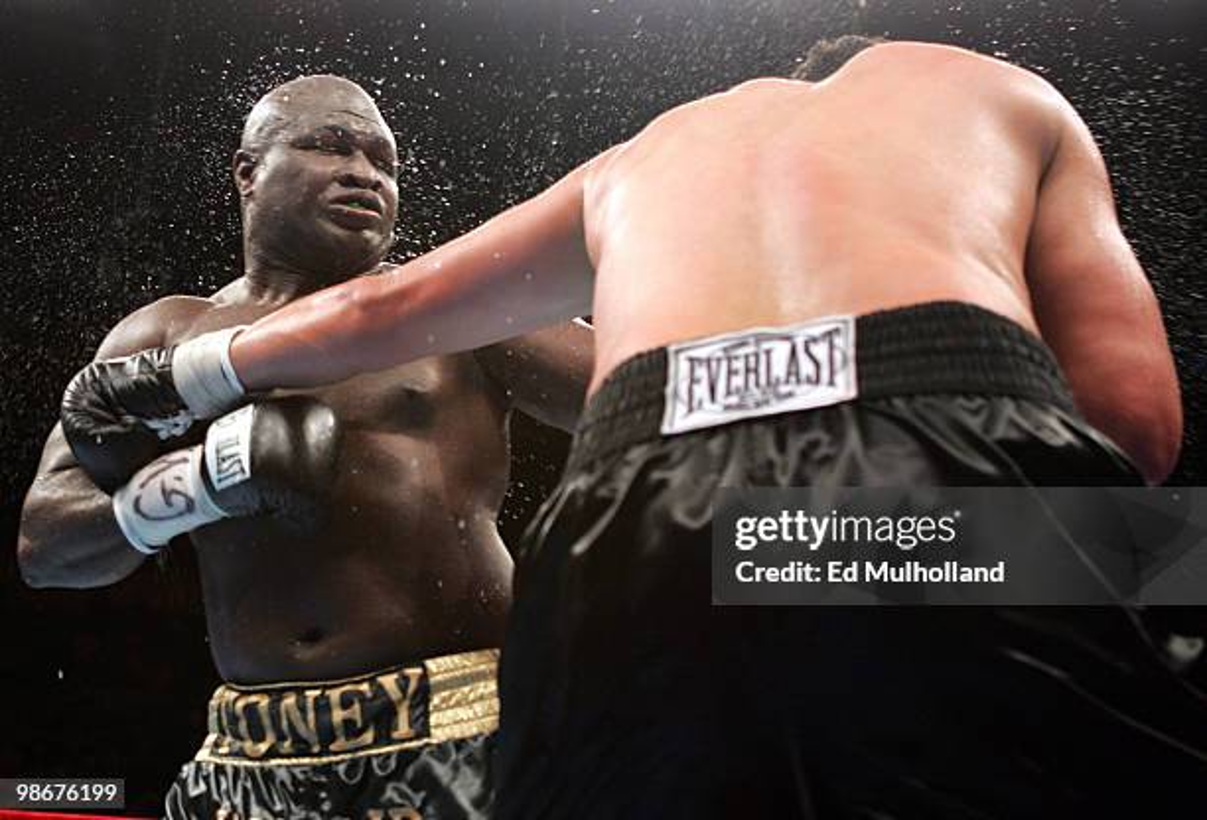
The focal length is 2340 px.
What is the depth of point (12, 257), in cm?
339.5
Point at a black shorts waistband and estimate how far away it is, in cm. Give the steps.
Pixel: (880, 373)
Opposite edges: (584, 412), (1046, 345)
Span in pixels = sqrt((1046 - 584)^2 + (412 - 345)^2) = 467 px
Actual span ≈ 35.1 cm
Depth = focal length * actual span / span in pixels = 2340 * 35.1 / 467 = 175.9 cm
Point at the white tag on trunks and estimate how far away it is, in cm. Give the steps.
Pixel: (760, 373)
Opposite edges: (667, 395), (854, 351)
Span in pixels = sqrt((854 - 667)^2 + (395 - 351)^2) = 192 px
Actual span ≈ 14.7 cm
Depth = focal length * actual span / span in pixels = 2340 * 14.7 / 192 = 179.2 cm
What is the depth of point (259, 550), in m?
2.598
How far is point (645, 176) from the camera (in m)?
1.926
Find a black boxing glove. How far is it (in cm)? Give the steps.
Pixel: (237, 474)
Opposite edges: (117, 519), (340, 434)
Span in pixels = sqrt((340 - 117)^2 + (519 - 434)^2) = 239 px
Actual span ≈ 25.5 cm
Depth = focal length * actual span / span in pixels = 2340 * 25.5 / 239 = 249.7 cm
